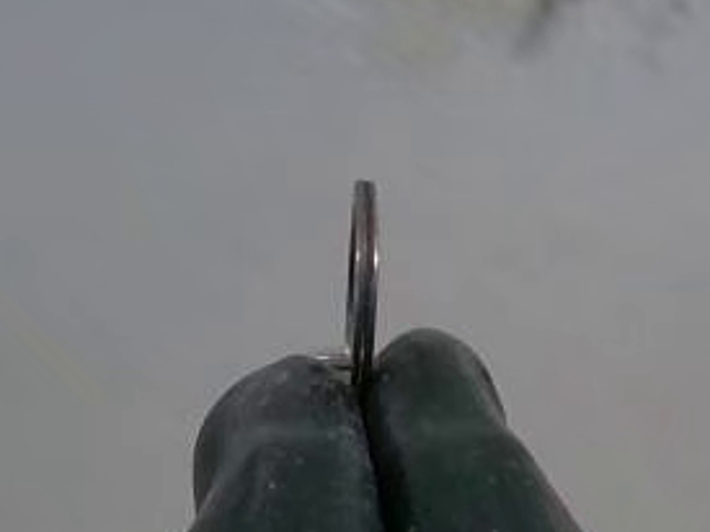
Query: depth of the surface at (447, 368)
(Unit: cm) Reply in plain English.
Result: Roughly 9.1 centimetres.
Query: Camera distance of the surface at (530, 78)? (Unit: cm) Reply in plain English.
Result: Roughly 42.9 centimetres from the viewpoint.
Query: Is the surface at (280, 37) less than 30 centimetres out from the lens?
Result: No
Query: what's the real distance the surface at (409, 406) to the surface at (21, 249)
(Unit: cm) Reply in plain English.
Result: That's roughly 42.1 centimetres.
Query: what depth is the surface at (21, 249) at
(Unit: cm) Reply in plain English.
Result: I'd say 47.2 centimetres.
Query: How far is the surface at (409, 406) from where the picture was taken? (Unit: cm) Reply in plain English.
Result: About 8.2 centimetres.
